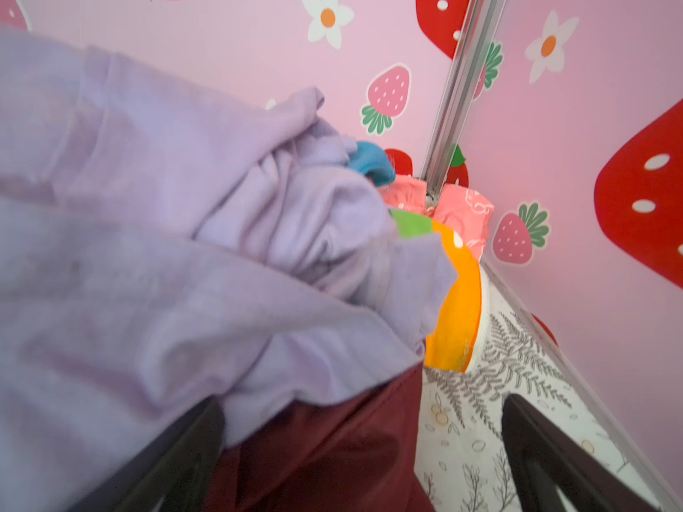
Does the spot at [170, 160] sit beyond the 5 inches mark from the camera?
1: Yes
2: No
2: No
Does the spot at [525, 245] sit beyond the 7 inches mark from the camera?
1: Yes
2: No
1: Yes
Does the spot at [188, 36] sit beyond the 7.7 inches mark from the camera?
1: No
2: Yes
2: Yes
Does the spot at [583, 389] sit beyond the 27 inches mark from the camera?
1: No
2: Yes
1: No
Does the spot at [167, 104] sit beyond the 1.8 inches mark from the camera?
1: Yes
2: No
1: Yes
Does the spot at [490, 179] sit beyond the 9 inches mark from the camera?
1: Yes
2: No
1: Yes
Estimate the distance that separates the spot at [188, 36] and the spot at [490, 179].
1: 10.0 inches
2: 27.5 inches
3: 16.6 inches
3: 16.6 inches
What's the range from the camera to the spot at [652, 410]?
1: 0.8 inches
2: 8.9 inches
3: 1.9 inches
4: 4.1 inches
2: 8.9 inches
